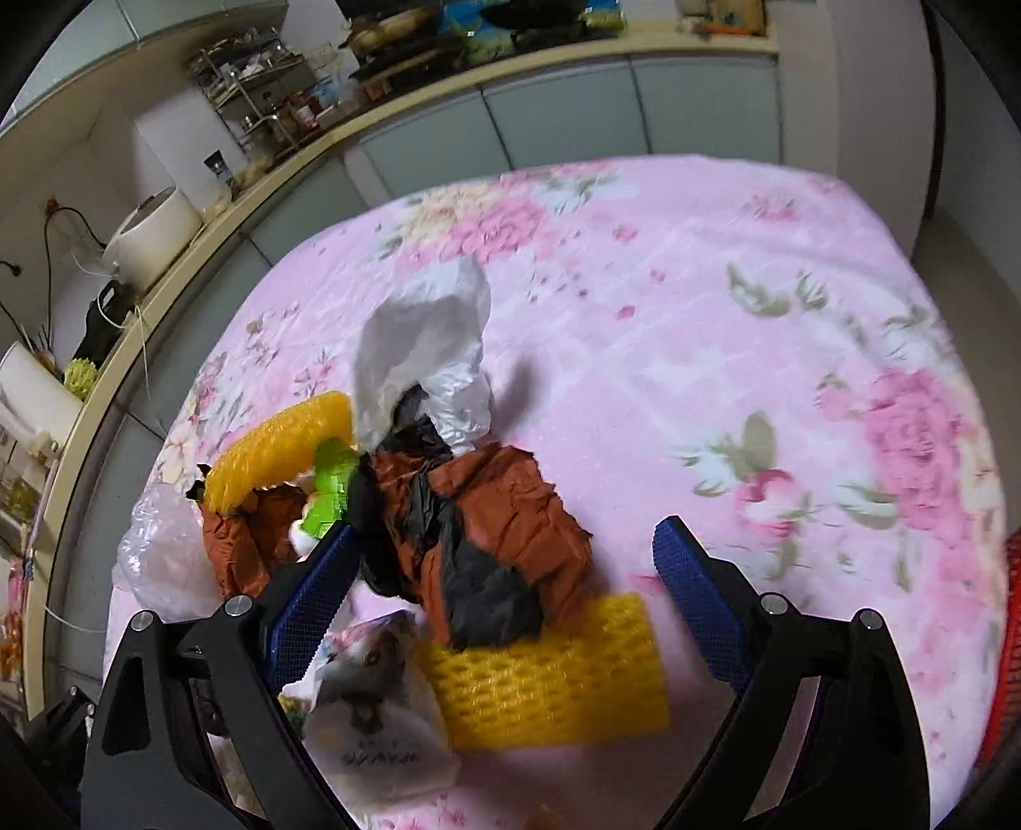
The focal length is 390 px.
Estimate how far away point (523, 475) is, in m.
0.105
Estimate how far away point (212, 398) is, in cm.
30.5
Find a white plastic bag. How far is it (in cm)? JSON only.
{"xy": [423, 338], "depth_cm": 12.6}
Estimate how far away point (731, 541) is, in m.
0.117
